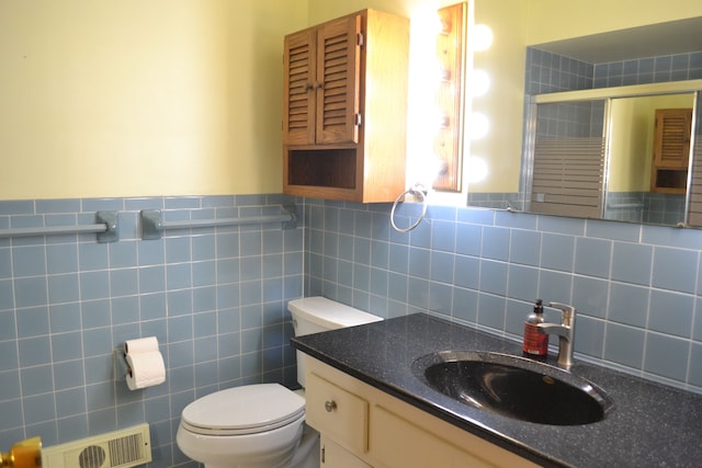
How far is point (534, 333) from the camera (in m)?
1.556
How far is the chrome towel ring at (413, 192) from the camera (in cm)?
204.5
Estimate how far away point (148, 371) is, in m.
2.102
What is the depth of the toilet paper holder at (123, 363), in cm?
215.2
